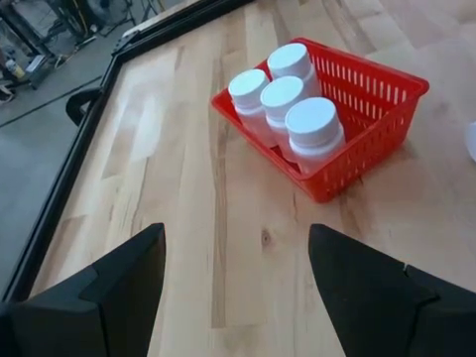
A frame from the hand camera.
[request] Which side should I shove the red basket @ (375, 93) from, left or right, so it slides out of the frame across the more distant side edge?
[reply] right
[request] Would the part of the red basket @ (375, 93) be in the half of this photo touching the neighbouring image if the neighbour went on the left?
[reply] no
